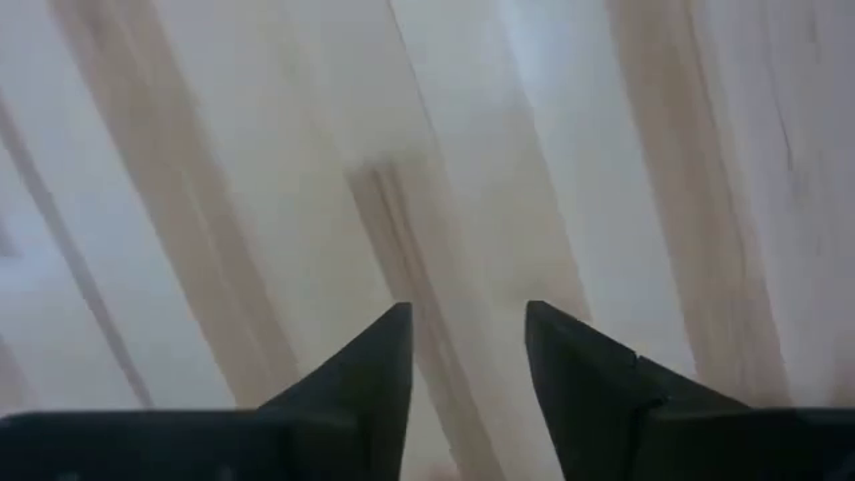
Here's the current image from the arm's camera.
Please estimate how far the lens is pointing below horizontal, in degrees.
about 81°
